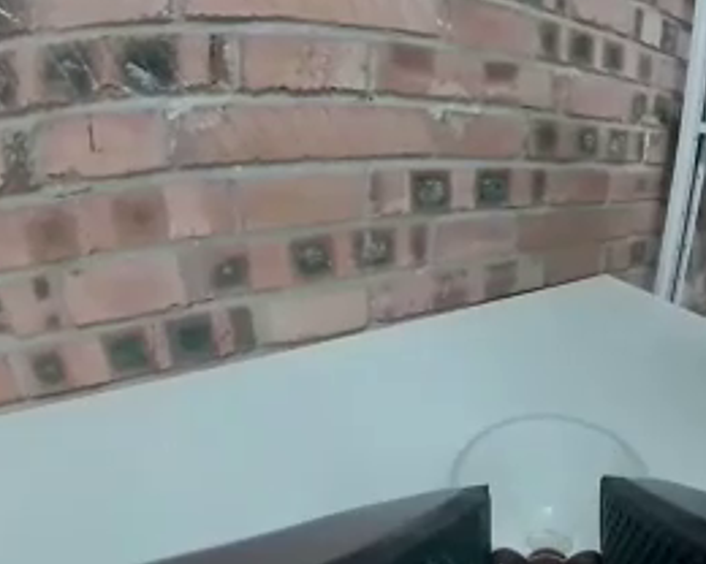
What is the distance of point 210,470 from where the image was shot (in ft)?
1.00

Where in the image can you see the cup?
(544,465)

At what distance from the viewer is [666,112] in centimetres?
47.9

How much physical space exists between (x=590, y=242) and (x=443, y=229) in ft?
0.82

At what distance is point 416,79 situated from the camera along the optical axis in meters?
0.39

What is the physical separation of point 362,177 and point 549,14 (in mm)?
293

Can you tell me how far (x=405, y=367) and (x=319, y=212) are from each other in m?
0.17

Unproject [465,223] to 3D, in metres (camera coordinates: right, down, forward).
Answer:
(0.124, -0.067, 0.458)

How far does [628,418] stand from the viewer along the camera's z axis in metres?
0.27

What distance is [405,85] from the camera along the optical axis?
390 millimetres

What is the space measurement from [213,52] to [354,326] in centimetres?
29.3

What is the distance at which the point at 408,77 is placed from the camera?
388mm

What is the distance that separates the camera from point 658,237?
56.6 cm

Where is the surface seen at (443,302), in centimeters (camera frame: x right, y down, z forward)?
(10.5, 2.5, 48.5)

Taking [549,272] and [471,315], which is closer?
[471,315]

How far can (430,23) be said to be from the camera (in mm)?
371

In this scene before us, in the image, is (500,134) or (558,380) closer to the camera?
(558,380)

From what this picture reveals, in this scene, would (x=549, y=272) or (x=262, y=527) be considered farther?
(x=549, y=272)
